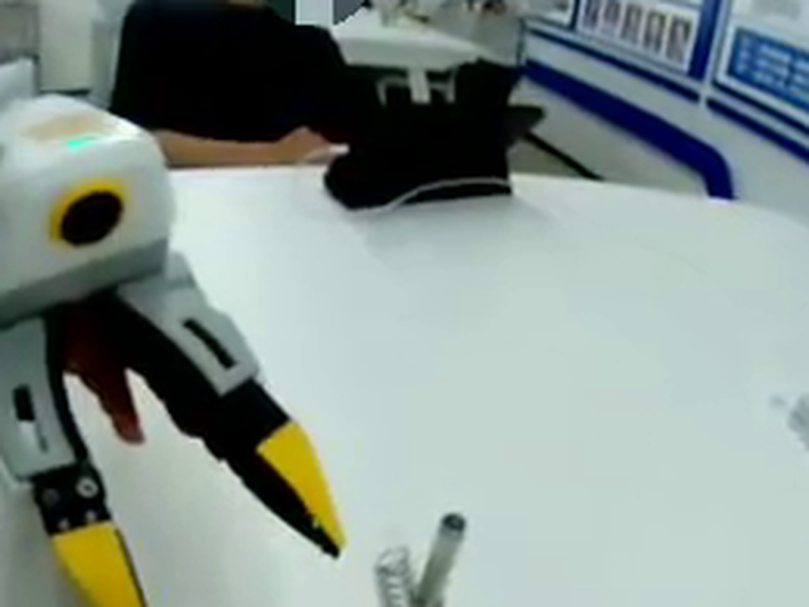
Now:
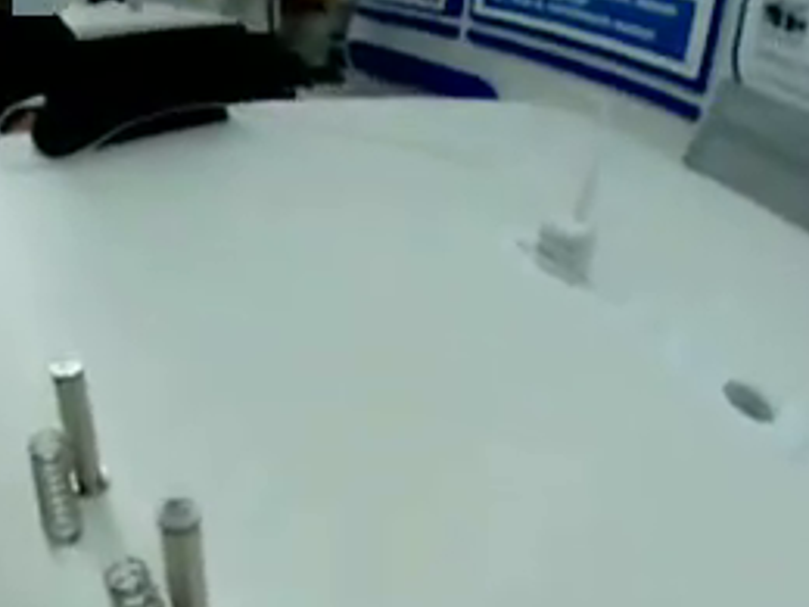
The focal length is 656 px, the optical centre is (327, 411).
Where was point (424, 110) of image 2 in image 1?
[690, 217]
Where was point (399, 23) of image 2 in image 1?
[643, 78]
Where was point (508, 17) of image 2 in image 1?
[749, 92]
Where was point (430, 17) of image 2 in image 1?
[674, 77]
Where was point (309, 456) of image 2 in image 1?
[606, 605]
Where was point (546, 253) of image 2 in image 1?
[798, 419]
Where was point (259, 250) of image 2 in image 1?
[560, 370]
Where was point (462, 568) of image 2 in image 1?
out of view
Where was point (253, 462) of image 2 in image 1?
[563, 604]
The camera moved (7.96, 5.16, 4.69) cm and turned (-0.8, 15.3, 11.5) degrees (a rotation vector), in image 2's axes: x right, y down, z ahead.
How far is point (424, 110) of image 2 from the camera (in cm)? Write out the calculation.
Same point in image 1: (690, 217)
Lens distortion: too large to triangulate
Depth ≈ 85.2 cm
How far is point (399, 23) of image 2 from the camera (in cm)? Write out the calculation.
Same point in image 1: (643, 78)
Lens distortion: too large to triangulate
Depth ≈ 285.9 cm
